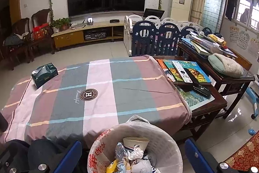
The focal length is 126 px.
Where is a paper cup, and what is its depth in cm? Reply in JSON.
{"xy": [136, 142], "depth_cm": 44.6}
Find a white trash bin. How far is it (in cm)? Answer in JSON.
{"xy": [168, 142], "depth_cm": 39.0}
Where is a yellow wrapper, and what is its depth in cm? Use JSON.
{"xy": [110, 171], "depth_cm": 37.2}
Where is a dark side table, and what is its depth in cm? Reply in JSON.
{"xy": [203, 106], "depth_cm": 53.2}
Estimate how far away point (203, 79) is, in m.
0.64
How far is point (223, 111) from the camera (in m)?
1.06
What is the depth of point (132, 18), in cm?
208.9
